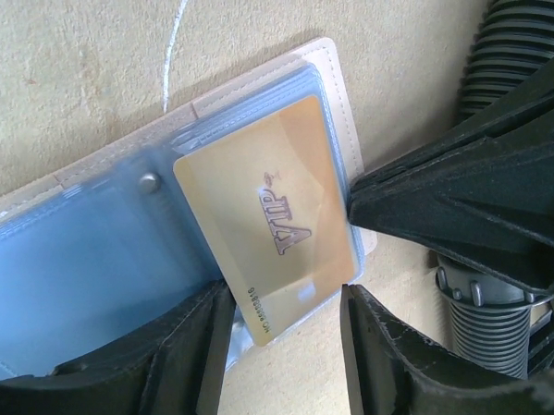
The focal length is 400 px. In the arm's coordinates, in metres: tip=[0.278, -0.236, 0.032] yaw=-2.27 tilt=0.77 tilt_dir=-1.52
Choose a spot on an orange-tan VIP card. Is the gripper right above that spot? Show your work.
Orange-tan VIP card: at (259, 182)
Going straight down, the gripper lands at: (275, 280)
Gap right in the picture ≈ -0.007 m
Gap up in the picture ≈ 0.040 m
Picture right, in the arm's axes = (cos(yaw), sin(yaw)) = (cos(-2.27), sin(-2.27)) = (-0.644, -0.765)
Picture up, in the arm's axes = (-sin(yaw), cos(yaw)) = (0.765, -0.644)
Move = gap right * picture right + gap up * picture up = -0.007 * (-0.644, -0.765) + 0.040 * (0.765, -0.644) = (0.035, -0.020) m
Target = tip + move = (0.278, -0.236) + (0.035, -0.020) = (0.313, -0.256) m
Length of the move = sqrt(0.035^2 + (-0.020)^2) = 0.040 m
Lined up (within 0.02 m)? 0.040 >= 0.02, so no
